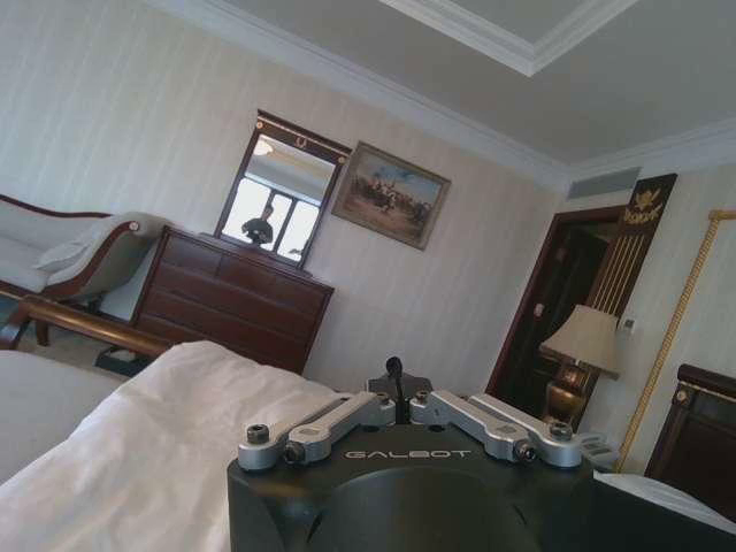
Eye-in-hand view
far object the spot at x=212, y=61 vs the spot at x=408, y=33:
the spot at x=212, y=61
est. distance the spot at x=212, y=61 to the spot at x=136, y=70:
0.53 m
the spot at x=44, y=161 distance to camera:
3.16 m
point-to-point distance the spot at x=139, y=155–the spot at x=408, y=33:
2.07 m
the spot at x=130, y=221 depth estimate:
2.60 m
estimated 3D distance, the spot at x=204, y=90 to the spot at x=130, y=221:
1.28 m
the spot at x=136, y=70 z-depth:
3.22 m
the spot at x=139, y=155 camera distance:
3.27 m
